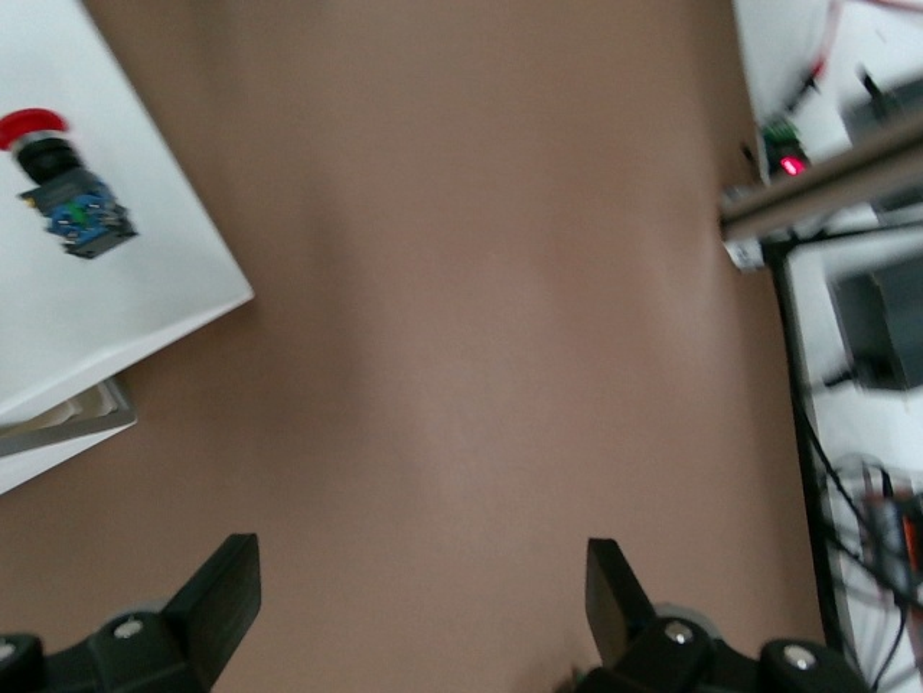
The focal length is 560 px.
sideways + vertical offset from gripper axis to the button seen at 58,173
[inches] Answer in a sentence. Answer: To line the gripper up with the button seen at 58,173 in its own frame, it should move 8.4 in left and 5.5 in up.
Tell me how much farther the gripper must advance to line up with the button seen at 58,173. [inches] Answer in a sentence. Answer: In the pointing direction, the distance still to close between the jaws and the button seen at 58,173 is 6.3 in.
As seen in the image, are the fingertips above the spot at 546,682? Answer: Yes.
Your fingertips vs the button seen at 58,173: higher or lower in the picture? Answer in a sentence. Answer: The fingertips are lower in the picture.
